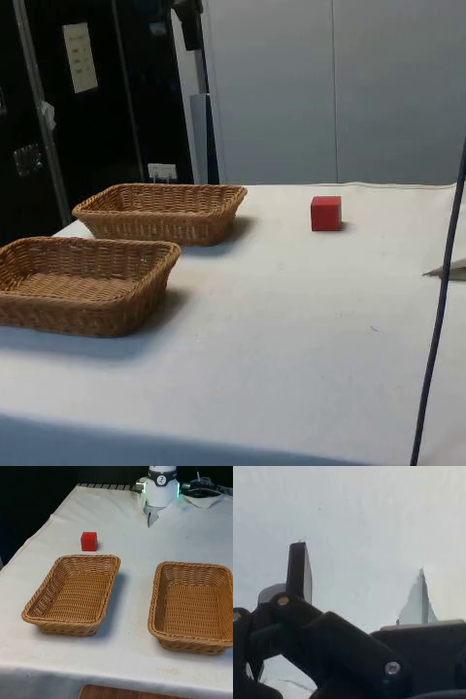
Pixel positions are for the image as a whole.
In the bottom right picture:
**Estimate depth: the spot at pixel (268, 486). Report lengths in mm. Return JSON.**
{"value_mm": 624}

**Estimate depth: the spot at pixel (360, 578). Report lengths in mm. Return JSON.**
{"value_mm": 717}

**Estimate depth: the spot at pixel (297, 496). Report lengths in mm. Return JSON.**
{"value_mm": 632}

**Estimate depth: the spot at pixel (293, 529). Report lengths in mm. Return JSON.**
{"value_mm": 664}

**Estimate depth: the spot at pixel (359, 534). Report lengths in mm. Return JSON.**
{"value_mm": 668}

**Estimate depth: the spot at pixel (300, 466). Report lengths in mm. Return JSON.**
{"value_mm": 606}

**depth from camera for the spot at pixel (421, 595)
Report lengths in mm. Return JSON.**
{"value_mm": 733}

**What is the direct line distance between the spot at pixel (421, 595) and the spot at pixel (359, 534)? Report lengths in mm. Return JSON.**
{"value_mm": 130}

